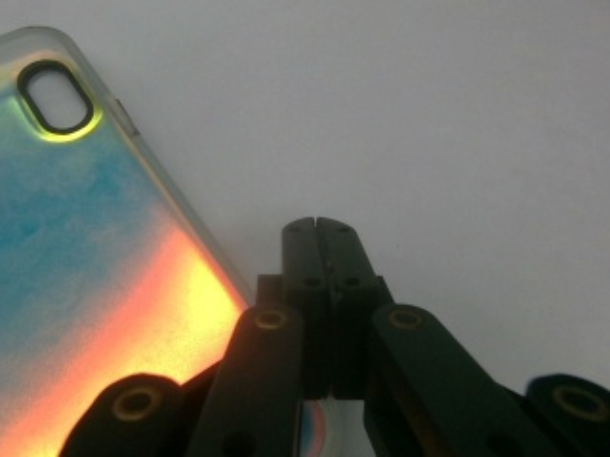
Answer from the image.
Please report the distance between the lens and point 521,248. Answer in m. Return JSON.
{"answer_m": 0.129}

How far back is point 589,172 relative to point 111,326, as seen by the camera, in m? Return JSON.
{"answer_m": 0.064}

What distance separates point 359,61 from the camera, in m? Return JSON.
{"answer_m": 0.152}

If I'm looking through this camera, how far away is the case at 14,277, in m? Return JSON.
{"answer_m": 0.079}

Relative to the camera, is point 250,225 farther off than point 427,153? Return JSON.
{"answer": false}

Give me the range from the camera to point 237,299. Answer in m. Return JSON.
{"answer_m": 0.097}

